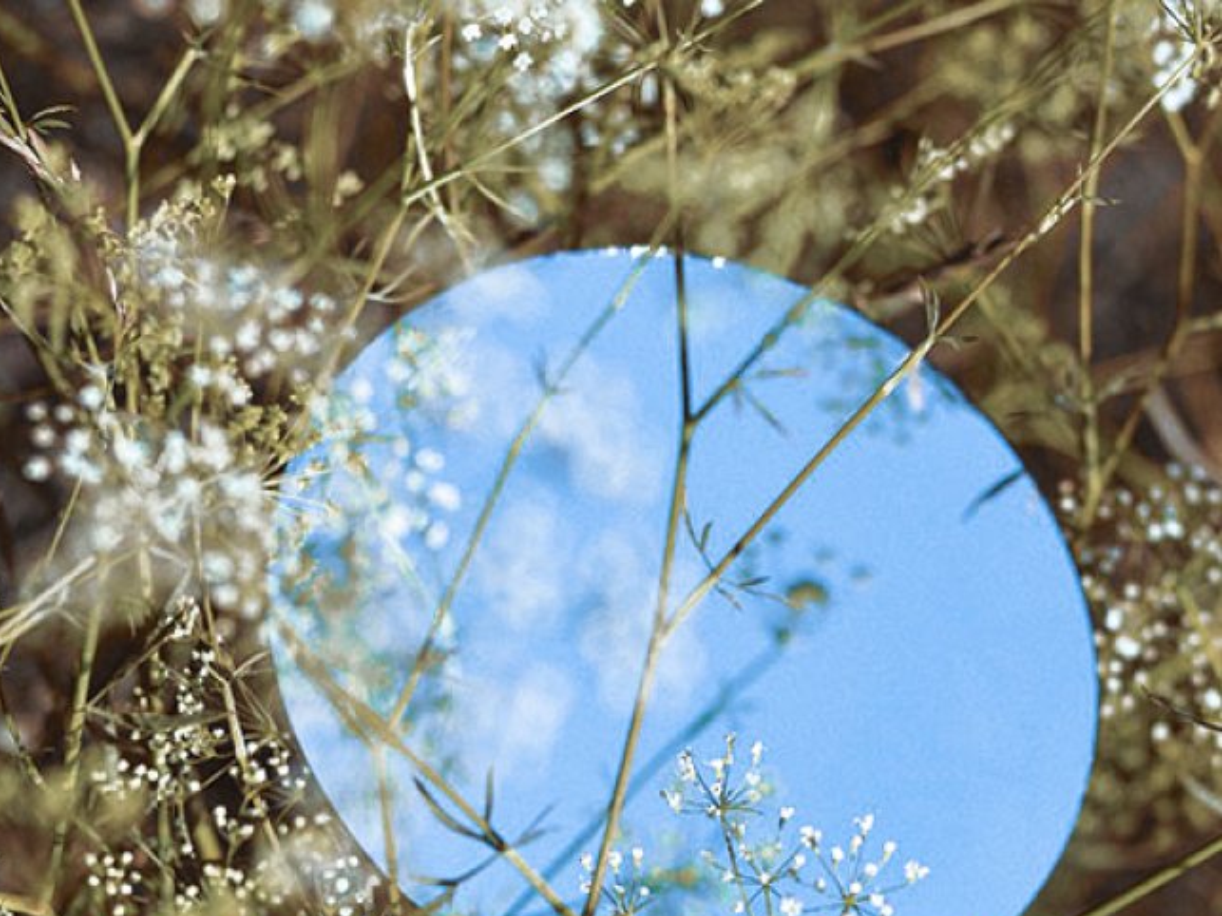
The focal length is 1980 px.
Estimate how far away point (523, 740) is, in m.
0.405
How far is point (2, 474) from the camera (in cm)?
46.3
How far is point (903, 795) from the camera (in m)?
0.408
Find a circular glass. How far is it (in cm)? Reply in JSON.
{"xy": [685, 639], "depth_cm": 40.9}
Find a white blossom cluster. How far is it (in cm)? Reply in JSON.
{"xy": [753, 886], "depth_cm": 39.6}
